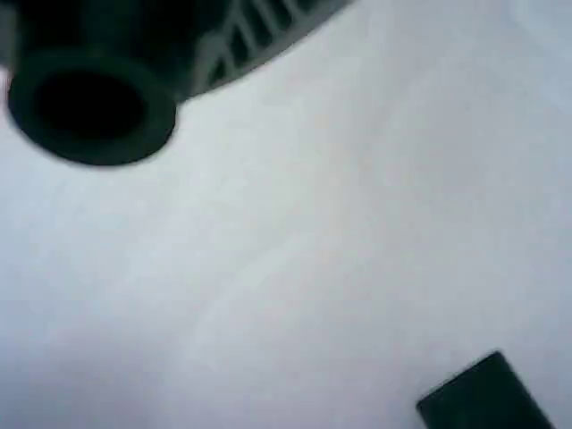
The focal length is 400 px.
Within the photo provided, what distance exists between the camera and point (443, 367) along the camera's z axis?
23.6cm

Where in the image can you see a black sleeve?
(88,107)
